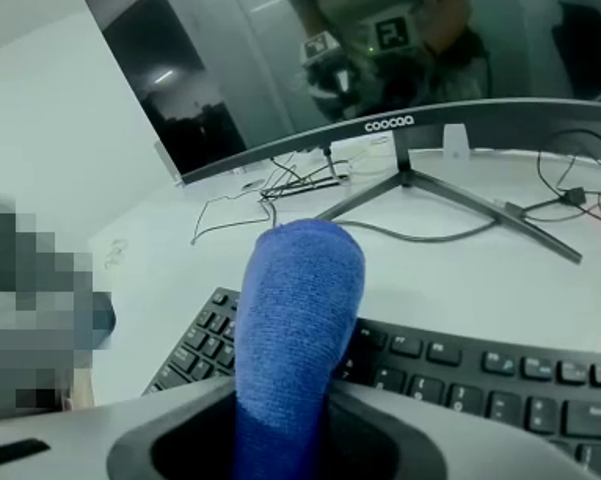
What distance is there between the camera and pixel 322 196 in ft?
1.281

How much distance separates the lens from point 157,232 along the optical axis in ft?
1.854

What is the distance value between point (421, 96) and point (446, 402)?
0.221 metres

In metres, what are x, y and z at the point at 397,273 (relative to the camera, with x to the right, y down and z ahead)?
(0.086, 0.029, 0.201)

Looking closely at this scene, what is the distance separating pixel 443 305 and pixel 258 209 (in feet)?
1.146

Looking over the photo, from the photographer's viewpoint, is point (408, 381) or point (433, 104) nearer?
point (408, 381)

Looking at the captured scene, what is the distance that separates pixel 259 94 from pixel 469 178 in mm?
281

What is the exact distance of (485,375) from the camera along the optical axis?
8.8 cm

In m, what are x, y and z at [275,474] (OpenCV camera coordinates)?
(-0.007, 0.086, 0.063)

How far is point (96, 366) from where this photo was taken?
21.9 cm

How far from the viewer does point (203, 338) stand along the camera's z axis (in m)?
0.171

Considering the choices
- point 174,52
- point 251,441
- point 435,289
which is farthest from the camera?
point 174,52

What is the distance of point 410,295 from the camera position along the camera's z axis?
17.9cm

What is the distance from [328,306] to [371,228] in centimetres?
19.0

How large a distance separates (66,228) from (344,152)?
1.950 metres

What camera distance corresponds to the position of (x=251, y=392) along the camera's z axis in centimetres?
7.3

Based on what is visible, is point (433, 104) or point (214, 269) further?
point (214, 269)

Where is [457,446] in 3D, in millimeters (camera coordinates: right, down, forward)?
(43, 53, 43)

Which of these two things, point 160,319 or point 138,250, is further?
point 138,250

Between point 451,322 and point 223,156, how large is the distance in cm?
30.3

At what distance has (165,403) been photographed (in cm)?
6.0

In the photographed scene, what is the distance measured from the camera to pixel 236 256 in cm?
32.1

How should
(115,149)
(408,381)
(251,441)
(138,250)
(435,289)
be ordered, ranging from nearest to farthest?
(251,441) → (408,381) → (435,289) → (138,250) → (115,149)
